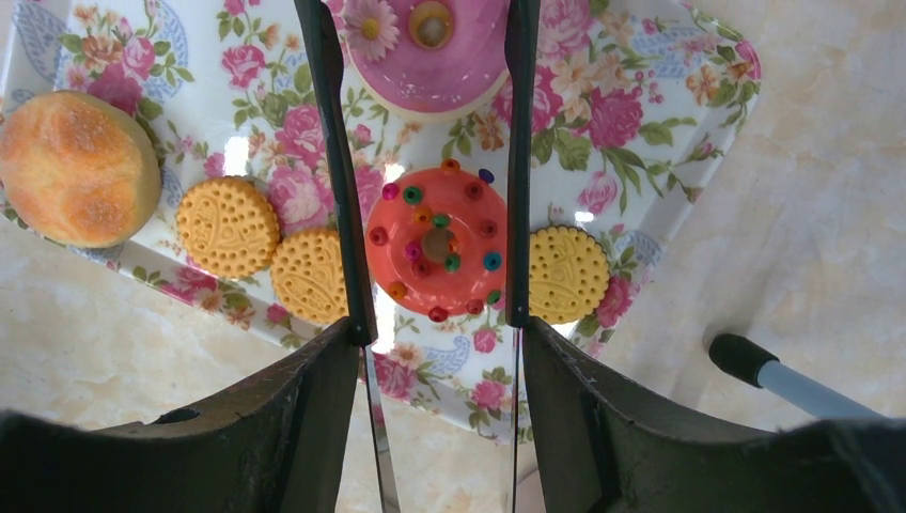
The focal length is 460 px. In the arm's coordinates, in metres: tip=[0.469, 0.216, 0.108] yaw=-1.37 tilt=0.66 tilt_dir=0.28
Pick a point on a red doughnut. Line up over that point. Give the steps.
Red doughnut: at (448, 278)
Going straight down, the gripper lands at: (449, 282)
Gap right in the picture: about -0.001 m
Gap up in the picture: about 0.002 m
Picture right, in the arm's axes = (cos(yaw), sin(yaw)) = (cos(-1.37), sin(-1.37)) = (0.199, -0.980)
Picture up, in the arm's axes = (-sin(yaw), cos(yaw)) = (0.980, 0.199)
Move = gap right * picture right + gap up * picture up = -0.001 * (0.199, -0.980) + 0.002 * (0.980, 0.199) = (0.002, 0.001) m
Goal = tip + move = (0.469, 0.216) + (0.002, 0.001) = (0.471, 0.217) m
Distance to move = sqrt(0.002^2 + 0.001^2) = 0.002 m
Lined up before the move (within 0.02 m)? 0.002 < 0.02, so yes
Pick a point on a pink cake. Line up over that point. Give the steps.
Pink cake: at (425, 43)
Going straight down, the gripper lands at: (449, 282)
Gap right in the picture: about -0.009 m
Gap up in the picture: about 0.095 m
Picture right, in the arm's axes = (cos(yaw), sin(yaw)) = (cos(-1.37), sin(-1.37)) = (0.199, -0.980)
Picture up, in the arm's axes = (-sin(yaw), cos(yaw)) = (0.980, 0.199)
Move = gap right * picture right + gap up * picture up = -0.009 * (0.199, -0.980) + 0.095 * (0.980, 0.199) = (0.091, 0.028) m
Goal = tip + move = (0.469, 0.216) + (0.091, 0.028) = (0.560, 0.244) m
Distance to move = sqrt(0.091^2 + 0.028^2) = 0.095 m
Lined up before the move (within 0.02 m)? 0.095 >= 0.02, so no
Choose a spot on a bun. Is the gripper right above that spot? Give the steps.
Bun: at (80, 171)
Going straight down, the gripper lands at: (449, 282)
Gap right in the picture: about -0.151 m
Gap up in the picture: about 0.046 m
Picture right, in the arm's axes = (cos(yaw), sin(yaw)) = (cos(-1.37), sin(-1.37)) = (0.199, -0.980)
Picture up, in the arm's axes = (-sin(yaw), cos(yaw)) = (0.980, 0.199)
Move = gap right * picture right + gap up * picture up = -0.151 * (0.199, -0.980) + 0.046 * (0.980, 0.199) = (0.015, 0.157) m
Goal = tip + move = (0.469, 0.216) + (0.015, 0.157) = (0.484, 0.373) m
Distance to move = sqrt(0.015^2 + 0.157^2) = 0.158 m
Lined up (within 0.02 m)? 0.158 >= 0.02, so no
